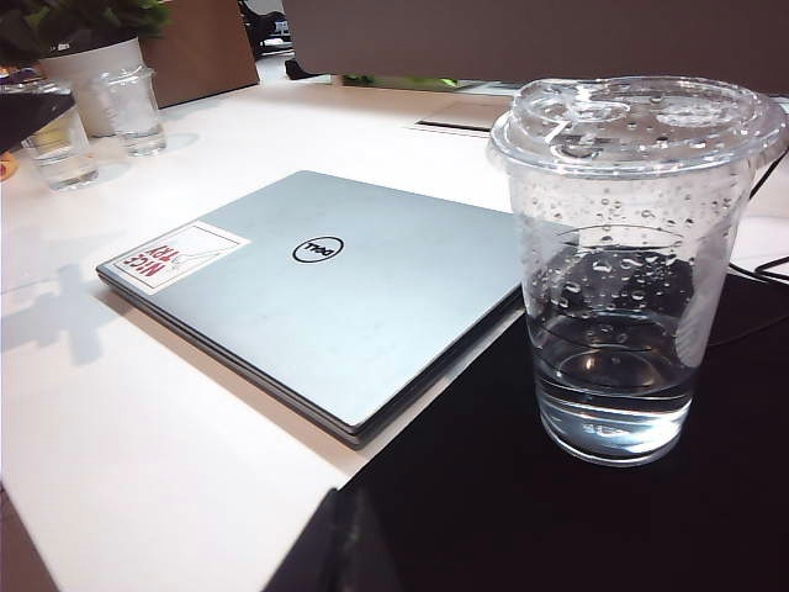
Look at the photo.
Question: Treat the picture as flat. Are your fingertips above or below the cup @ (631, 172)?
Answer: below

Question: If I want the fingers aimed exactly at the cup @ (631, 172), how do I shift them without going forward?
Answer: 2.9 inches to the right and 1.1 inches up

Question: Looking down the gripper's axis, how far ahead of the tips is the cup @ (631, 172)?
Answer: approximately 3.8 inches

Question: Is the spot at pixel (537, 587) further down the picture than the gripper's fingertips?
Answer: yes

